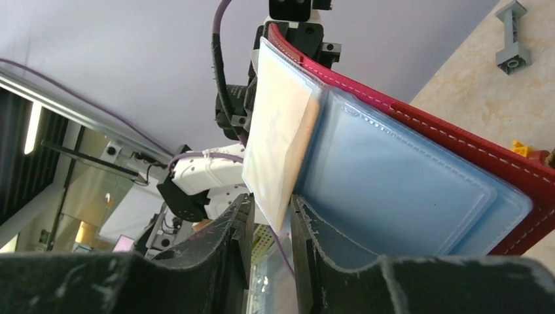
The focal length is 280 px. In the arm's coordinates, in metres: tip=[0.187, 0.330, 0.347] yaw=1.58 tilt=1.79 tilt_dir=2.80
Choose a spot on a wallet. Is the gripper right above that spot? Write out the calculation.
Wallet: at (523, 174)
Spot straight below the gripper: below the image
Offset right in the image ≈ 0.079 m
Offset up in the image ≈ -0.048 m, after correcting for the viewing angle (in raw pixels, the point is above the landing spot)
Image right, in the arm's axes = (cos(yaw), sin(yaw)) = (cos(1.58), sin(1.58)) = (-0.009, 1.000)
Image up, in the arm's axes = (-sin(yaw), cos(yaw)) = (-1.000, -0.009)
Move = offset right × image right + offset up × image up = 0.079 × (-0.009, 1.000) + (-0.048) × (-1.000, -0.009) = (0.047, 0.079) m
New position = tip + move = (0.187, 0.330) + (0.047, 0.079) = (0.234, 0.409) m
Length of the move = √(0.047² + 0.079²) = 0.092 m
Lined up (within 0.02 m)? 0.092 ≥ 0.02, so no
